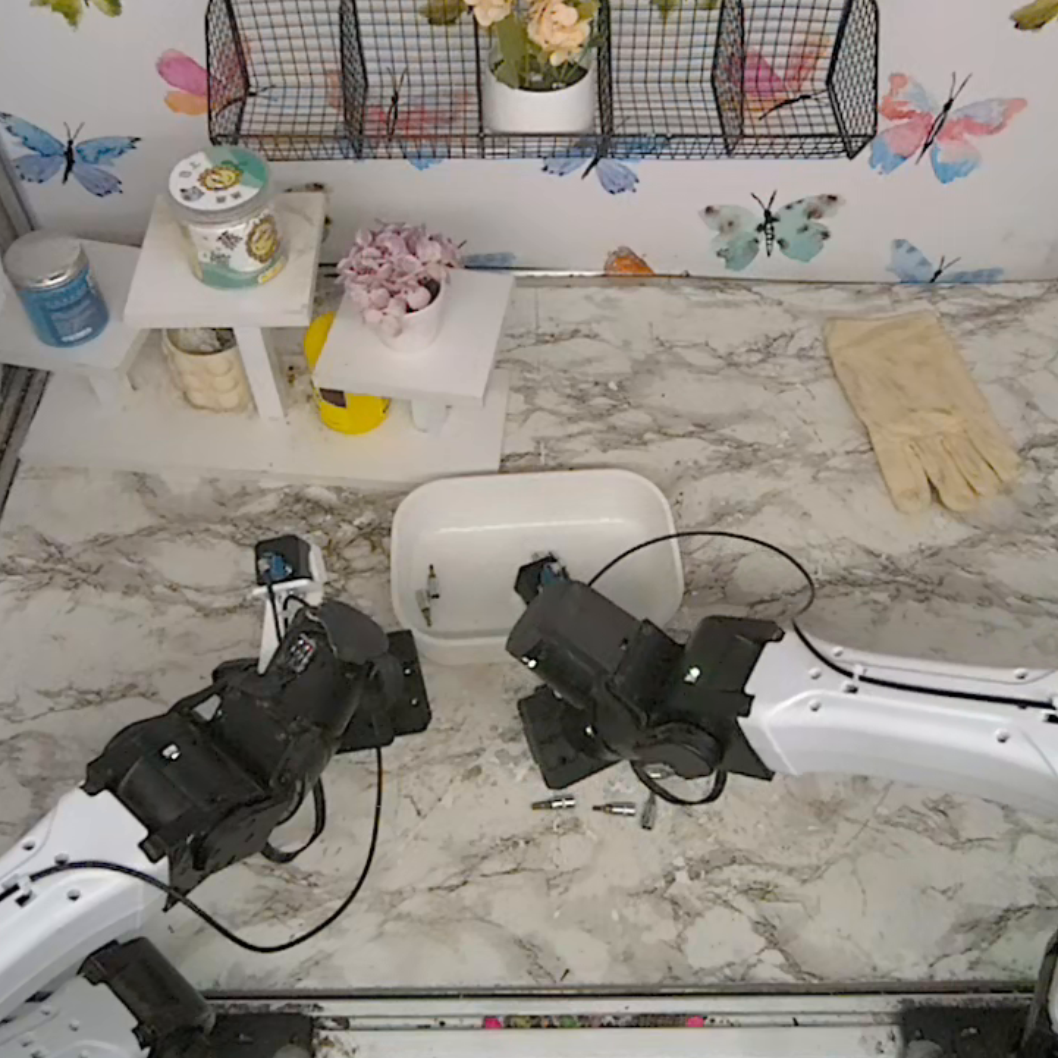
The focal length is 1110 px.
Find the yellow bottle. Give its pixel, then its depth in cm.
(349, 414), 105.2 cm
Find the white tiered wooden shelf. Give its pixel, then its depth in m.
(185, 376), 1.065 m
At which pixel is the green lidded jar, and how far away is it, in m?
(236, 242), 0.870 m
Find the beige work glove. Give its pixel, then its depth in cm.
(935, 440), 108.9 cm
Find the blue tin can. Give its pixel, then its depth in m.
(63, 301), 0.924 m
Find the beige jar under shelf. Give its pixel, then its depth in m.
(209, 367), 1.054 m
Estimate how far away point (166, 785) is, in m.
0.559
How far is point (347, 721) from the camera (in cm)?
63.4
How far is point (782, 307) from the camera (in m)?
1.215
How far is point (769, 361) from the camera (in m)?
1.168
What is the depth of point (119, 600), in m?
0.991
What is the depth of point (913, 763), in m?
0.532
